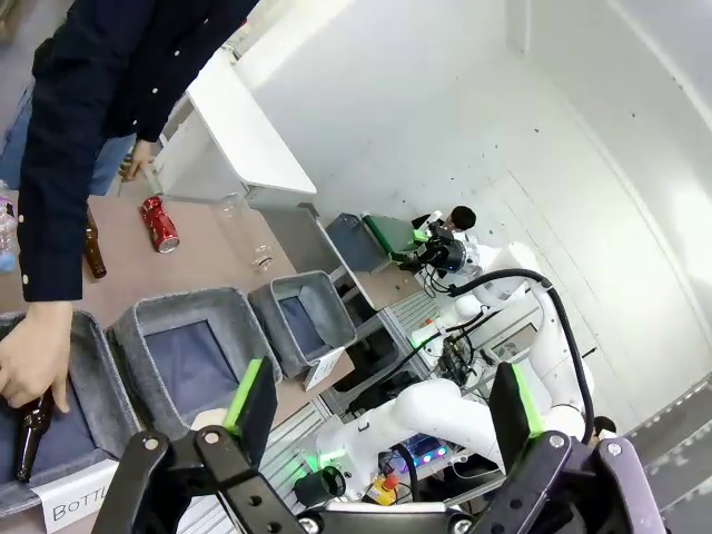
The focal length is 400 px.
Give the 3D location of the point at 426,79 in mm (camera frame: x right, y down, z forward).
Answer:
(595, -1634, 3114)

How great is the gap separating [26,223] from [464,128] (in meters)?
3.526

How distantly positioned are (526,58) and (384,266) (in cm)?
241.3

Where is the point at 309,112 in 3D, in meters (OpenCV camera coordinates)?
(-0.351, -1.209, 2.880)

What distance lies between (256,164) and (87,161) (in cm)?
113.5

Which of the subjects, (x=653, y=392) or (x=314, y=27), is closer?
(x=314, y=27)

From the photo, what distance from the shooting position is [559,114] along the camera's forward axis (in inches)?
119.62

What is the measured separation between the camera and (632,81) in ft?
6.124

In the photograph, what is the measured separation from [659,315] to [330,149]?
3302 mm

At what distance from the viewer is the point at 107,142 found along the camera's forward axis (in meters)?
0.784

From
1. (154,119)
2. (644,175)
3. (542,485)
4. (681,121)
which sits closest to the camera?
(542,485)

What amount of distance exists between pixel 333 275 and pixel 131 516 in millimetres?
2136

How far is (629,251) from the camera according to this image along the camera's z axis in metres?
2.896

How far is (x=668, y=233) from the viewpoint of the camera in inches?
104.18

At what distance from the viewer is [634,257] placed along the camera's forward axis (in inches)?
113.24

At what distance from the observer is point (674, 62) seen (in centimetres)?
135.6

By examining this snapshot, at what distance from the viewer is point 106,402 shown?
488 millimetres

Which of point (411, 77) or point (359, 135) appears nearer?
point (411, 77)

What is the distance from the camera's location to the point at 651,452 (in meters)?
2.637

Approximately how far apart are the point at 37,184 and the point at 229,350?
53.1 cm

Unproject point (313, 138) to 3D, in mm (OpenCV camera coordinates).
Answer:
(-358, -1118, 3224)

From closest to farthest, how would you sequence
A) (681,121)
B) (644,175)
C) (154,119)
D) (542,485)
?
(542,485), (154,119), (681,121), (644,175)

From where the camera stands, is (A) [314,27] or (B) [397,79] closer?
(A) [314,27]
